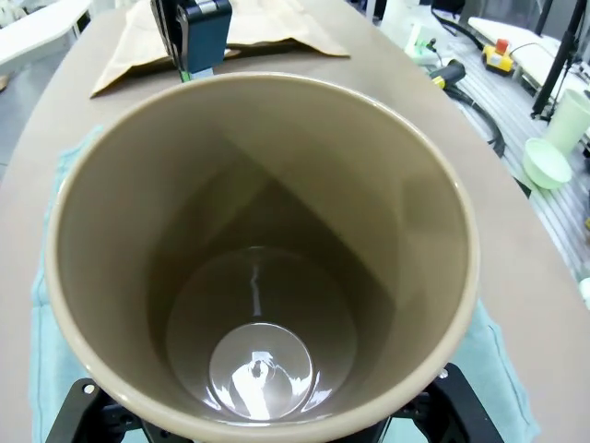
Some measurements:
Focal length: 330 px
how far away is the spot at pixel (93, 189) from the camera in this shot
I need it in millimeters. 87
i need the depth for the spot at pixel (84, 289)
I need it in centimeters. 7.6
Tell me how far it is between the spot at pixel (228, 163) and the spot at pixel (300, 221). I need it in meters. 0.041
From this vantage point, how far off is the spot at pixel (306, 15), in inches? 21.3
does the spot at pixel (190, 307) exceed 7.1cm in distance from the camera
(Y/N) Y
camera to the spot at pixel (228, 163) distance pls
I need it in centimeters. 12.6
